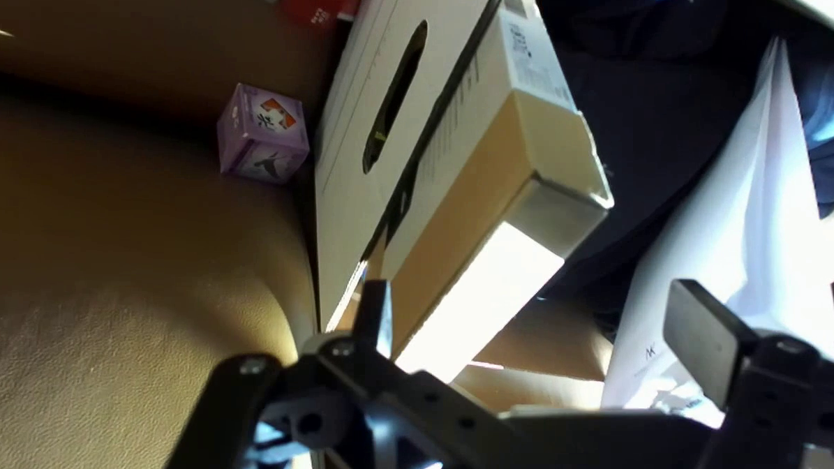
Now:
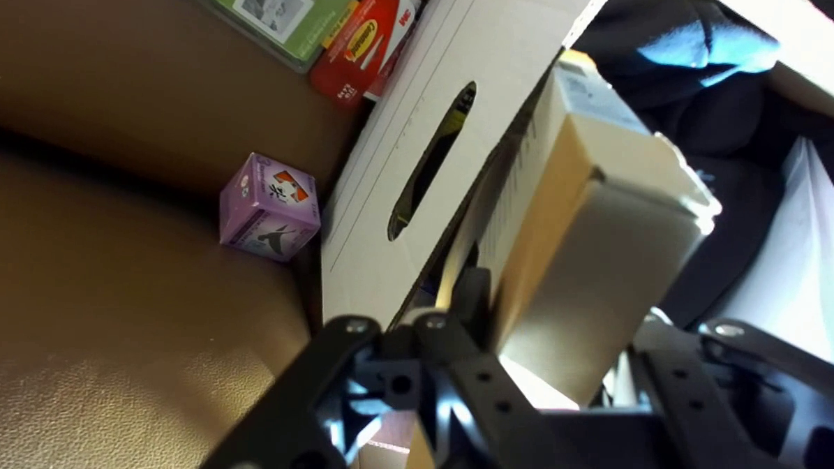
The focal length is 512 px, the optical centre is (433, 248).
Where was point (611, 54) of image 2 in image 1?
out of view
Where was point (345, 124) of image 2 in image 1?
[324, 47]
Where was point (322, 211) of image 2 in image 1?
[312, 133]
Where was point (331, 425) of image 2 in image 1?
on the gripper
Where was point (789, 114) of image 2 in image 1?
[760, 13]
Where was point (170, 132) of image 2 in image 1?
[160, 70]
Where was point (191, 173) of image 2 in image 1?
[186, 106]
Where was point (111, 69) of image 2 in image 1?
[93, 15]
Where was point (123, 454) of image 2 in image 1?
[147, 358]
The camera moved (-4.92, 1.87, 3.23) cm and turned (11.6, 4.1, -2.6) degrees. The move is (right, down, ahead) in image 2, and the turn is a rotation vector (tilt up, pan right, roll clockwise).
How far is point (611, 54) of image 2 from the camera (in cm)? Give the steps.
Same point in image 1: out of view, so can't triangulate
Depth ≈ 30.6 cm
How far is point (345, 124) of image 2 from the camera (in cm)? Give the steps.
Same point in image 1: (324, 47)
Lens distortion: small
Corrected for the turn = (324, 47) rotated by (-11.6, -4.1, 2.6) degrees = (299, 152)
Parallax in x = 299 - 345 = -46 px
Pixels from centre = 299 - 433 = -134 px
Depth = (focal length · move right - pixels from centre · move ahead) / parallax = (512 · (-4.92) - (-134) · 3.23) / (-46) = (-2519.04 - (-432.82)) / (-46) = -2086.22 / (-46) = 45.4 cm
